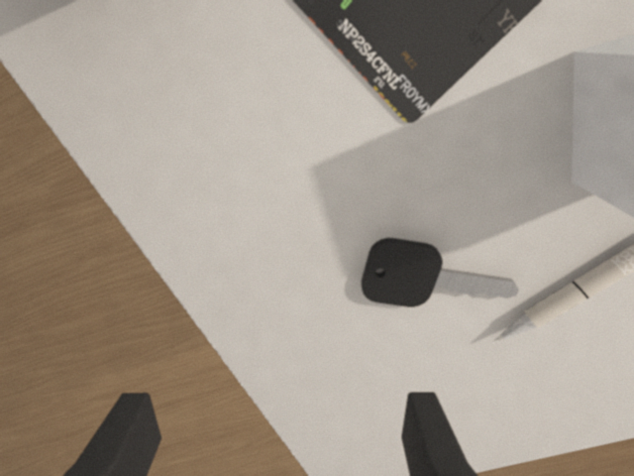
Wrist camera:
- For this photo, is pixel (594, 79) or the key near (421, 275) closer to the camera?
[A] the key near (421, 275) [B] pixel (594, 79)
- [B] pixel (594, 79)
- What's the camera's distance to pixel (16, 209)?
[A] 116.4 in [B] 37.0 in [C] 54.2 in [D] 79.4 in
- [B] 37.0 in
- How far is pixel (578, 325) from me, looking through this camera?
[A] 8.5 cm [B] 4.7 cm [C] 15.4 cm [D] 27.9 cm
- [C] 15.4 cm
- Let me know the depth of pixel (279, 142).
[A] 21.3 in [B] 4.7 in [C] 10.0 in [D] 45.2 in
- [B] 4.7 in
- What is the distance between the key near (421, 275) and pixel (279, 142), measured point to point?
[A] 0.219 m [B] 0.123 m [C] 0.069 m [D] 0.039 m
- [C] 0.069 m
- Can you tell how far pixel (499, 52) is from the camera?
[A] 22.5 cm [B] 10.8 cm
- [B] 10.8 cm
